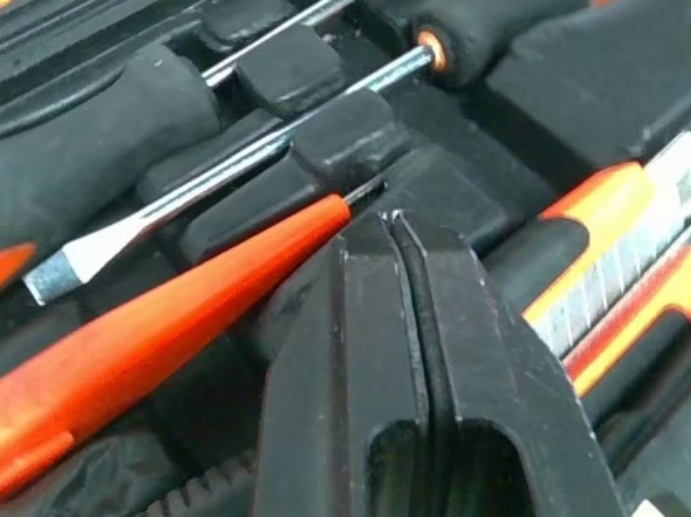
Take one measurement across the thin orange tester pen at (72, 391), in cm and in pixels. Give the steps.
Physical size ~ 1.5 cm
Endpoints: (44, 349), (97, 429)
Apparent size = sqrt((97 - 44)**2 + (429 - 349)**2) = 96 px
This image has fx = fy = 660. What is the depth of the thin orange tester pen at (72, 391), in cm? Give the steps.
Distance = focal length * physical size / apparent size = 660 * 1.5 / 96 = 10.3 cm
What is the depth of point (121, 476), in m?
0.097
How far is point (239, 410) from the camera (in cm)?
10.8
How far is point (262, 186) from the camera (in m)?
0.123
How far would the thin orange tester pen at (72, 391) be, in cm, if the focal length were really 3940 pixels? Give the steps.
Distance = focal length * physical size / apparent size = 3940 * 1.5 / 96 = 61.6 cm
